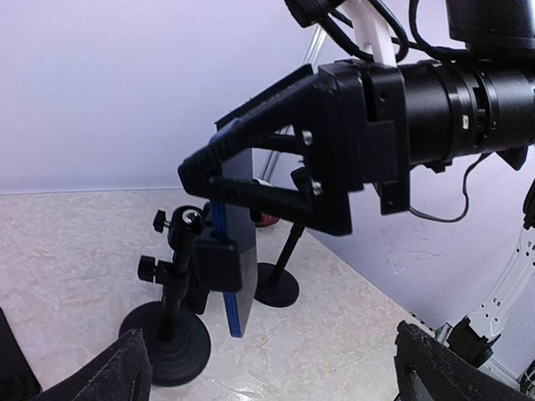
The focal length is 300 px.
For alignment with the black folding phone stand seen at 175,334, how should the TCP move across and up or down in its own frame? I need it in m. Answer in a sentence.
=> The alignment correction needed for the black folding phone stand seen at 175,334 in the tool frame is 0.113 metres to the left and 0.202 metres down.
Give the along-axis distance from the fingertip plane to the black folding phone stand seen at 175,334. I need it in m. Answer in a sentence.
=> The along-axis distance from the fingertips to the black folding phone stand seen at 175,334 works out to 0.158 metres.
